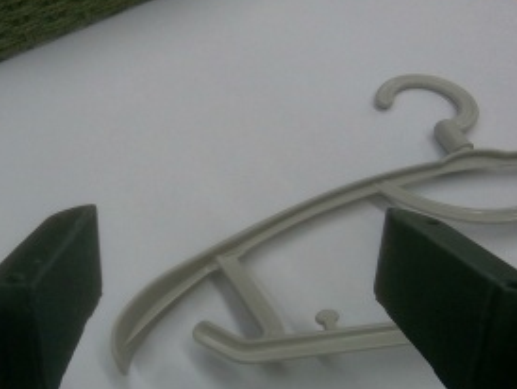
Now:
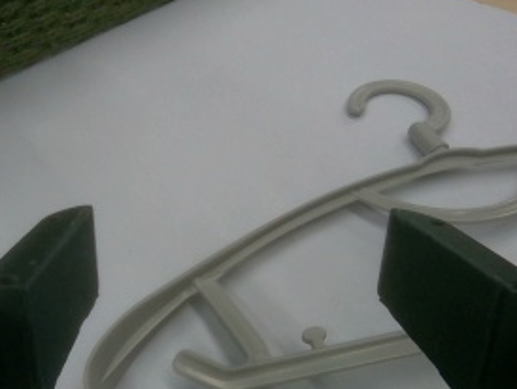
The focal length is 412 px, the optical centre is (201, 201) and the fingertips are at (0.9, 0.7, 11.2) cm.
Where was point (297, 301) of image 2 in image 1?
[312, 284]
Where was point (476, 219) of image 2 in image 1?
[493, 220]
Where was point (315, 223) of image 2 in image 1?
[333, 211]
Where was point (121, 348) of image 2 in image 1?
[145, 315]
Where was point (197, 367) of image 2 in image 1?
[215, 337]
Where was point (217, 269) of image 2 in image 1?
[238, 248]
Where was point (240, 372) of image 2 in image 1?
[255, 345]
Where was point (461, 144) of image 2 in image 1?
[487, 144]
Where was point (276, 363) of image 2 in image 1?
[289, 340]
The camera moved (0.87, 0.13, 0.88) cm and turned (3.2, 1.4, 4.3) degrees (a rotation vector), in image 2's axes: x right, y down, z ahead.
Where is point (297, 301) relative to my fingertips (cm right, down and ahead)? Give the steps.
Match in image 1: (312, 284)
Lens distortion: small, but there's too little parallax to triangulate reliably
Estimated depth ≈ 20.2 cm
Right of the camera = (x - centre x) * depth / focal length = (297 - 201) * 20.2 / 412 = 4.7 cm
Down from the camera = (y - centre y) * depth / focal length = (301 - 201) * 20.2 / 412 = 4.9 cm
From the fingertips = (right, down, depth) - fingertips = (4.7, 4.9, 20.2) - (0.9, 0.7, 11.2) = (3.8, 4.2, 9.0) cm
Is that point where the fingertips would close? no
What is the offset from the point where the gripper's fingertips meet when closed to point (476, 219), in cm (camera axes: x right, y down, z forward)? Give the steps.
Match in image 1: (493, 220)
Lens distortion: small
With the camera's turn undone = (493, 220) rotated by (-3.2, -1.4, -4.3) degrees = (480, 221)
Parallax in x = 480 - 476 = 4 px, too small to triangulate
Estimated depth ≈ 21.5 cm
Right of the camera ≈ 14.5 cm
Down from the camera ≈ 1.0 cm
From the fingertips = (right, down, depth) - fingertips = (14.5, 1.0, 21.5) - (0.9, 0.7, 11.2) = (13.6, 0.3, 10.3) cm
Is that point where the fingertips would close? no
